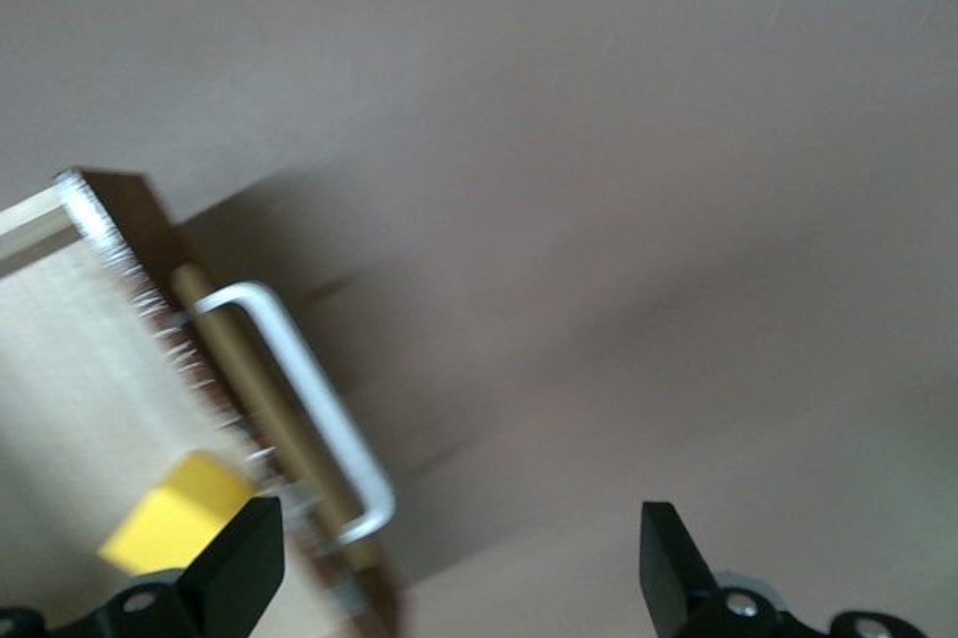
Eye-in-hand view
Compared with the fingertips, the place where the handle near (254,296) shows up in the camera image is higher.
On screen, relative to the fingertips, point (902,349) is higher.
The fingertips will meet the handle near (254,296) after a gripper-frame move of 126mm left, 39mm up and 175mm forward.
